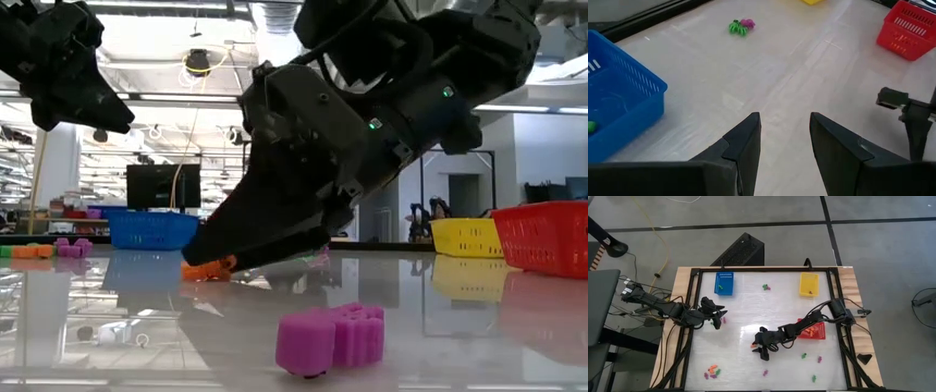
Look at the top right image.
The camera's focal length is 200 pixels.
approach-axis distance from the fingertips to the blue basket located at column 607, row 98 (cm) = 15.7
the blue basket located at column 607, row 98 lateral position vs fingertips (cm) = 23.7 to the left
